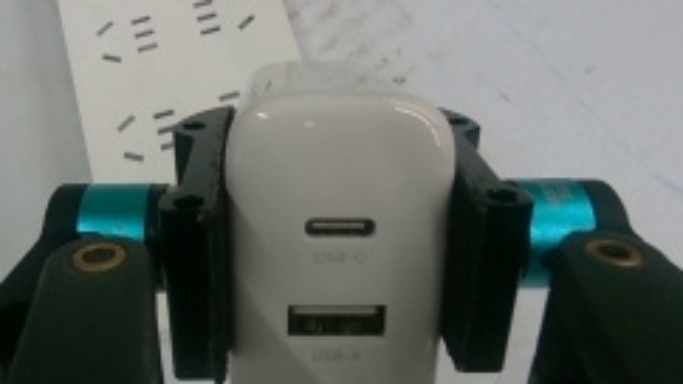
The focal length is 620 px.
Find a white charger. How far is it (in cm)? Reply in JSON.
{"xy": [340, 151], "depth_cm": 8.7}
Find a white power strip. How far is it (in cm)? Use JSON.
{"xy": [173, 15], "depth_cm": 24.0}
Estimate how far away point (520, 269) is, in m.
0.083
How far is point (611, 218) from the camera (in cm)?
8.4
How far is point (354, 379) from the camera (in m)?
0.097
